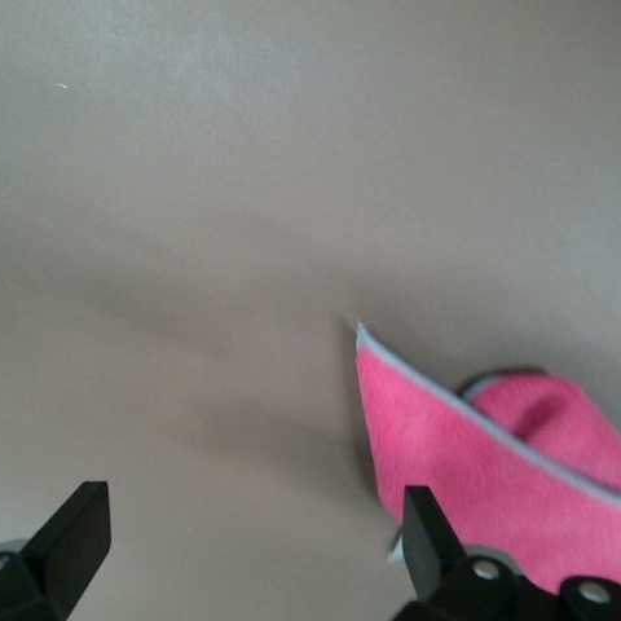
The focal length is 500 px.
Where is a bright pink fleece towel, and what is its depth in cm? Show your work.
Position in the image: (533, 479)
Endpoints: (484, 544), (528, 373)
Apparent span = √((528 - 484)² + (544 - 373)²) = 177 px
Actual span ≈ 9.4 cm
Distance = focal length · actual span / apparent span = 500 · 9.4 / 177 = 26.6 cm
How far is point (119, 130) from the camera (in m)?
0.252
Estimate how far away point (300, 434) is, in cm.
28.8
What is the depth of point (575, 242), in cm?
25.3
